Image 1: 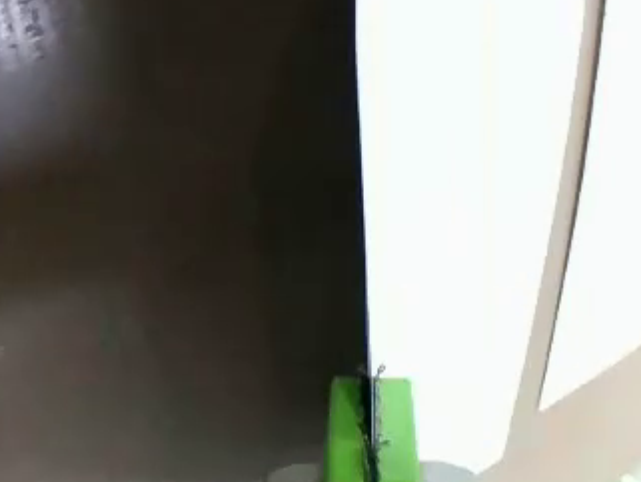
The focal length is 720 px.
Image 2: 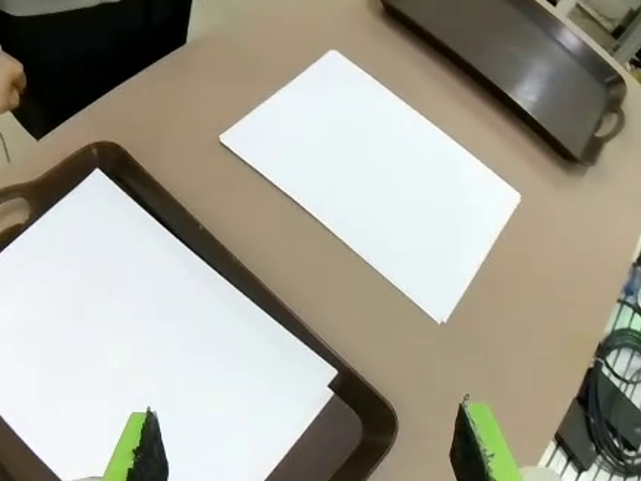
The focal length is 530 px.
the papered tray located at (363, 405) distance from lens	44.5 cm
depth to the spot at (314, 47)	63.5 cm
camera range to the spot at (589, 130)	71.7 cm
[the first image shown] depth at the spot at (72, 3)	17.7 cm
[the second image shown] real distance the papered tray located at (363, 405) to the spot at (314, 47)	43.2 cm
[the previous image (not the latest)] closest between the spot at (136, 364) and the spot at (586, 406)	The spot at (136, 364)
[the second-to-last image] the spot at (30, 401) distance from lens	21.4 cm
